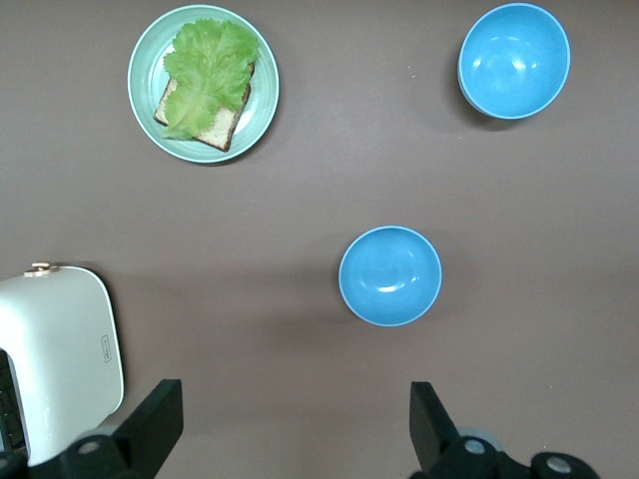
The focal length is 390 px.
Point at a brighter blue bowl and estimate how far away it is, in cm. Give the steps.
Pixel: (515, 60)
Edges: (458, 61), (570, 61)
Size in the image = 570 − 458 = 112 px
Actual size ≈ 13.4 cm
Distance from the camera = focal length × actual size ÷ size in the image = 390 × 13.4 ÷ 112 = 46.7 cm
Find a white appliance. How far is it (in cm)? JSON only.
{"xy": [60, 363], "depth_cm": 44.0}
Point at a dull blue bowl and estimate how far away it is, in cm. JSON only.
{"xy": [388, 274], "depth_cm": 54.4}
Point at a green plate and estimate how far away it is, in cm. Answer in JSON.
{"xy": [144, 111], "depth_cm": 51.3}
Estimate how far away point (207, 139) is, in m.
0.519
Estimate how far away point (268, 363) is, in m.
0.580
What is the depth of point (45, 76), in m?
0.525
